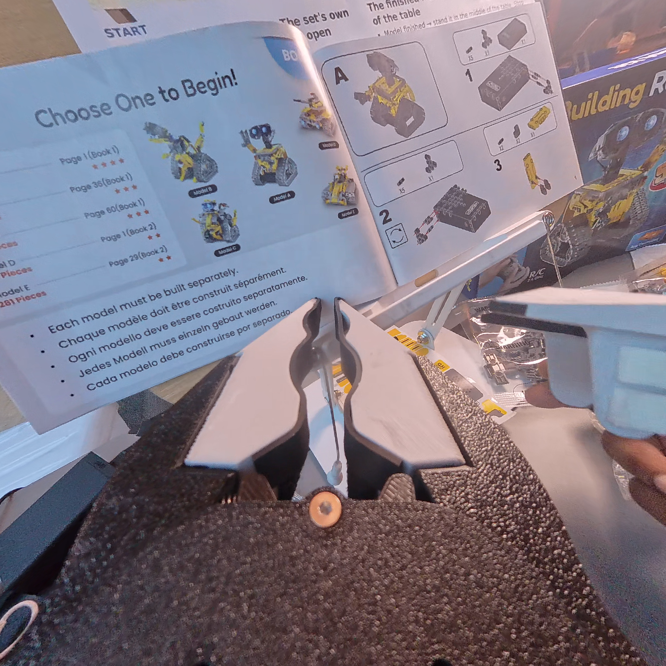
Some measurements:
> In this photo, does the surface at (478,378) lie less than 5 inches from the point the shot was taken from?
No.
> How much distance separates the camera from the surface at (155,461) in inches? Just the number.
2.5
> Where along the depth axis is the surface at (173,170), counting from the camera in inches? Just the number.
4.7
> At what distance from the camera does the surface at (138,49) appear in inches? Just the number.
4.4
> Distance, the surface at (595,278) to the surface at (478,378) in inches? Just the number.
9.9
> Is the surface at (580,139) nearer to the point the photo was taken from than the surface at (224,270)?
No.
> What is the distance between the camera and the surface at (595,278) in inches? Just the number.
14.9
